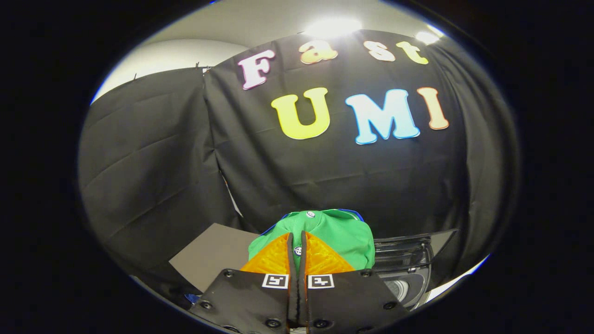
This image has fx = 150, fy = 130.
- the grey board @ (211, 260) distance from viewpoint: 0.32 metres
- the surface at (366, 146) distance from viewpoint: 0.75 metres
- the surface at (321, 170) distance from viewpoint: 0.87 metres
- the surface at (413, 133) distance from viewpoint: 0.63 metres
- the surface at (388, 118) distance from viewpoint: 0.65 metres
- the surface at (242, 196) distance from viewpoint: 1.00 metres
- the surface at (263, 80) vs the surface at (205, 255) closest: the surface at (205, 255)
- the surface at (263, 80) ↔ the surface at (321, 170) distance: 0.73 metres
